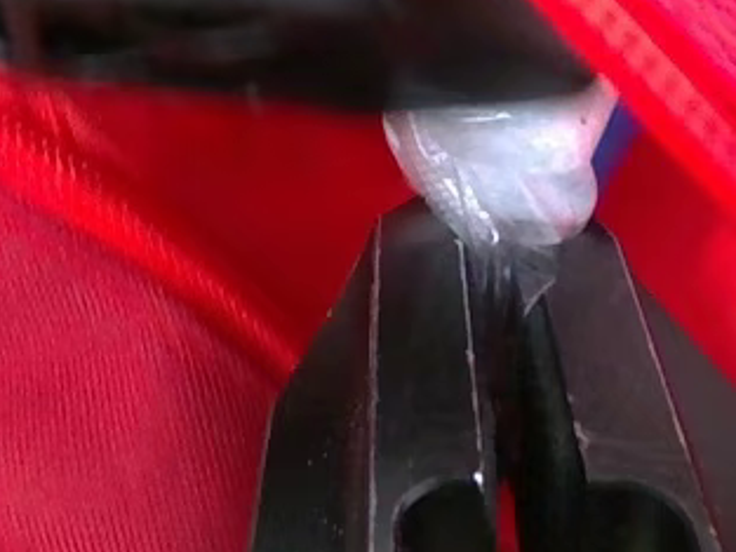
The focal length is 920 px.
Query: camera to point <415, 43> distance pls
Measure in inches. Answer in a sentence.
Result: From the lens, point <415, 43> is about 2.5 inches away.
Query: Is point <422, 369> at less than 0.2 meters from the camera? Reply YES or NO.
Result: YES
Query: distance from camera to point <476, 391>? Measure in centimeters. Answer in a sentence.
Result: Point <476, 391> sits 6.4 centimeters from the camera.
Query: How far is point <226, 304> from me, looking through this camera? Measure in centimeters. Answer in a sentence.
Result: From the lens, point <226, 304> is about 10.8 centimeters away.
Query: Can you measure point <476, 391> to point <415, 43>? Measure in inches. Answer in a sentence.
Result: The straight-line distance between point <476, 391> and point <415, 43> is 1.0 inches.
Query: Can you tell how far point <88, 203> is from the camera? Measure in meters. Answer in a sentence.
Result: From the lens, point <88, 203> is about 0.111 meters away.
